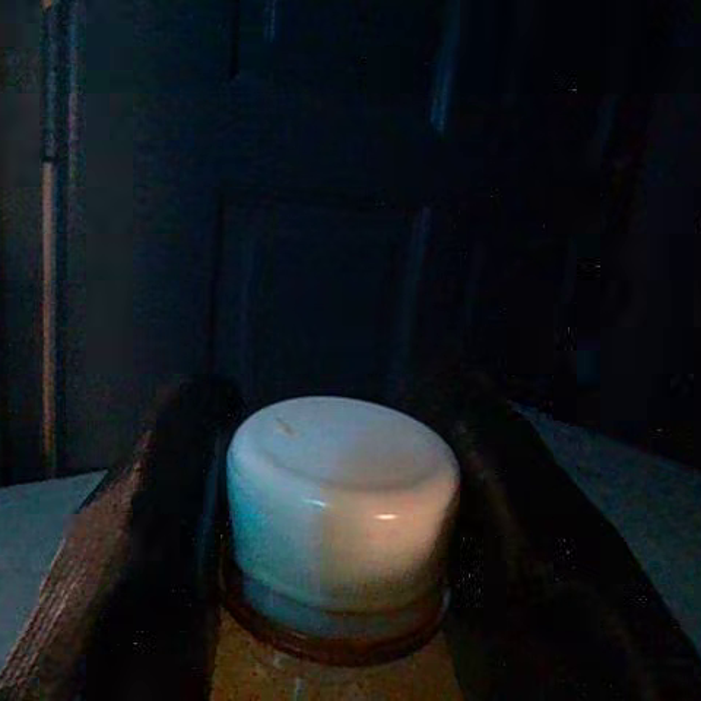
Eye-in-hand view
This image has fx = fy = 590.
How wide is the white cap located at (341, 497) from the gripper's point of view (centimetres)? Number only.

2.5

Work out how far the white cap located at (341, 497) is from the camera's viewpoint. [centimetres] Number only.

6.4

